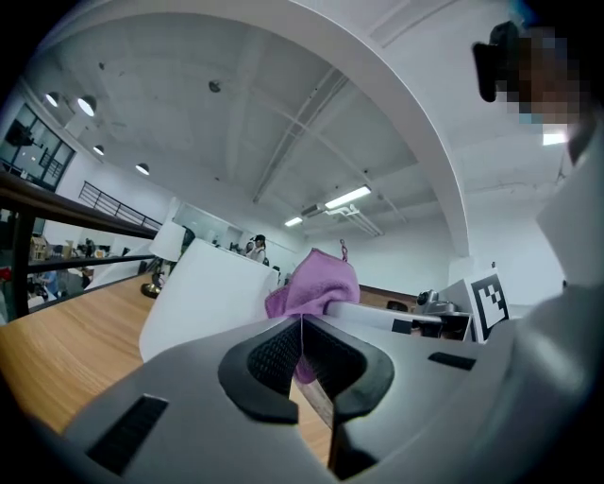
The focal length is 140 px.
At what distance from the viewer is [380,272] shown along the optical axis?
319.2 cm

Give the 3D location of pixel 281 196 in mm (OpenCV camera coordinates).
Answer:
(-672, -1670, 4876)

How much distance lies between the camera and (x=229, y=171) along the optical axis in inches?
175.73

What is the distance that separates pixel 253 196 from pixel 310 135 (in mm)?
4158

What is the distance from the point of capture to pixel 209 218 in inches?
222.80

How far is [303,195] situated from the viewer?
434.4cm

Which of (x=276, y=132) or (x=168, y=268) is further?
(x=276, y=132)

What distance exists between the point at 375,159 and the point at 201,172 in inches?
240.73

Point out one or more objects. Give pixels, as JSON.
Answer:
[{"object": "ceiling", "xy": [236, 113]}]

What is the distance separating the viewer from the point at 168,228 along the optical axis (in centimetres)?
54.8

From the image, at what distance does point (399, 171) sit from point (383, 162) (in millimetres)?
347

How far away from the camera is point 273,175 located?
12.007 feet

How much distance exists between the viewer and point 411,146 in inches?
29.48

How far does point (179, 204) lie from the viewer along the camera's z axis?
16.721 feet

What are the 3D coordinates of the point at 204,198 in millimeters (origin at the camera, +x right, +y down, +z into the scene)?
(-3971, -1830, 5096)

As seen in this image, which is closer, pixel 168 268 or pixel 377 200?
pixel 168 268

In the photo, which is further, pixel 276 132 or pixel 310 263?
pixel 276 132

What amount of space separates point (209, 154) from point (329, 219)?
441.9 cm
